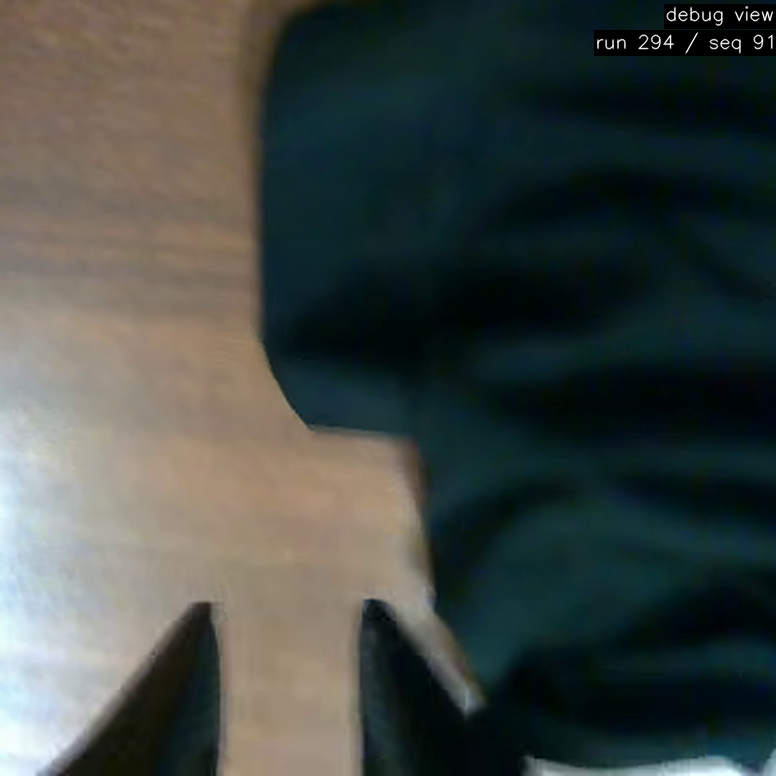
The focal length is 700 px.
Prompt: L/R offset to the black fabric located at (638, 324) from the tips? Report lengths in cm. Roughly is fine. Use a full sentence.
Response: The side offset from the fingertips to the black fabric located at (638, 324) works out to 12 centimeters to the right.

